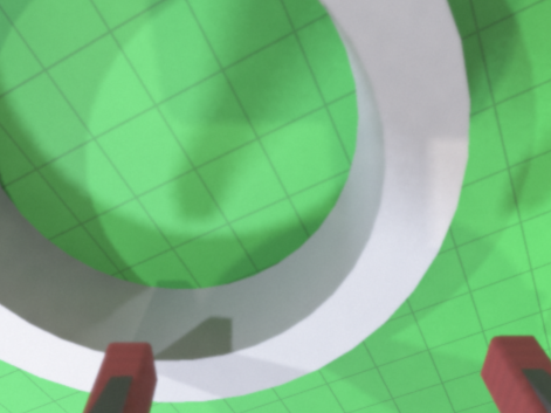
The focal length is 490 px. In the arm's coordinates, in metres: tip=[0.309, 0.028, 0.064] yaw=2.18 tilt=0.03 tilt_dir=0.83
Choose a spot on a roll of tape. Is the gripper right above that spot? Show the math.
Roll of tape: pixel (264, 310)
Where the gripper would land: (316, 339)
Offset right in the image ≈ -0.010 m
Offset up in the image ≈ 0.000 m
Image right, in the arm's axes = (cos(yaw), sin(yaw)) = (cos(2.18), sin(2.18)) = (-0.572, 0.820)
Image up, in the arm's axes = (-sin(yaw), cos(yaw)) = (-0.820, -0.572)
Move = offset right × image right + offset up × image up = -0.010 × (-0.572, 0.820) + 0.000 × (-0.820, -0.572) = (0.006, -0.008) m
Goal = tip + move = (0.309, 0.028) + (0.006, -0.008) = (0.315, 0.020) m
Length of the move = √(0.006² + (-0.008)²) = 0.010 m
Lined up (within 0.02 m)? 0.010 < 0.02, so yes
